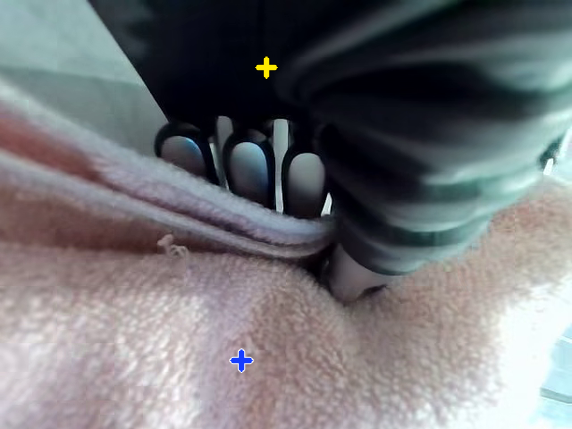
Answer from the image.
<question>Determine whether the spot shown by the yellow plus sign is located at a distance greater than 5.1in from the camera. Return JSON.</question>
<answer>{"estimate": false}</answer>
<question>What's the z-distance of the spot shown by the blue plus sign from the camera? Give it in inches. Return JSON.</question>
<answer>{"estimate_in": 3.1}</answer>
